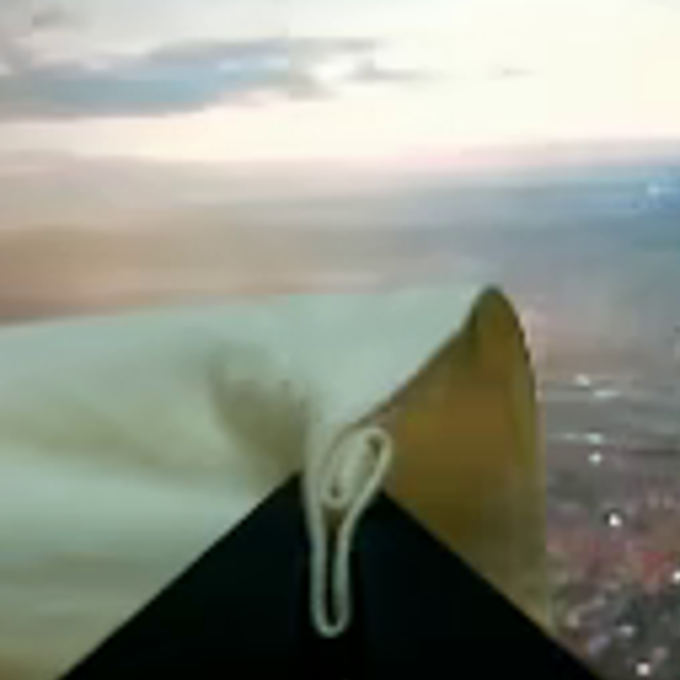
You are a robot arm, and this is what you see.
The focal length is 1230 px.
Q: Now find how far point x=677, y=532 is from point x=564, y=350.
A) 9.7 cm B) 3.2 cm C) 5.6 cm D) 16.8 cm
A: C)
Q: Is point x=163, y=243 further back in the scene than point x=174, y=613?
A) No B) Yes
A: B)
Q: At what distance from the camera does point x=575, y=275 appear?
A) 33.5 cm B) 20.3 cm
A: A)
Q: Based on this photo, what's the distance between point x=591, y=152 and point x=174, y=613?
A) 74.4 cm B) 24.5 cm C) 42.7 cm
A: B)
Q: What's the range from the camera to point x=34, y=50?
A) 14.5 cm B) 37.0 cm C) 9.1 cm D) 23.2 cm
A: B)
Q: Distance, point x=575, y=275 to point x=34, y=50?
A) 4.7 cm B) 17.5 cm C) 11.3 cm D) 7.3 cm
A: B)
Q: Camera-to-point x=564, y=350 range?
A) 33.3 cm B) 19.6 cm
A: A)
Q: At what distance from the camera does point x=591, y=152 appear?
A) 126.7 cm B) 33.7 cm C) 65.3 cm D) 17.4 cm
A: B)
